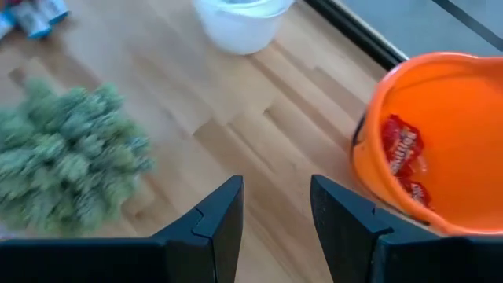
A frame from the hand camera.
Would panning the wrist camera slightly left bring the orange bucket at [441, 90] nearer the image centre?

No

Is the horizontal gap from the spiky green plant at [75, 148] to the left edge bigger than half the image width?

No

